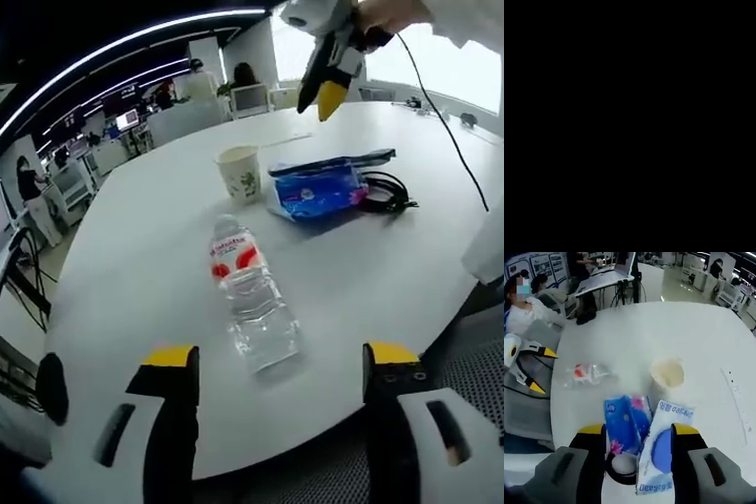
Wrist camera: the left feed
Tell me the width of the paper cup near [239, 171] in the real world. Use mm. Answer: That'd be about 58mm.
What's the depth of the paper cup near [239, 171] in this frame (mm)? Answer: Somewhere near 306mm.
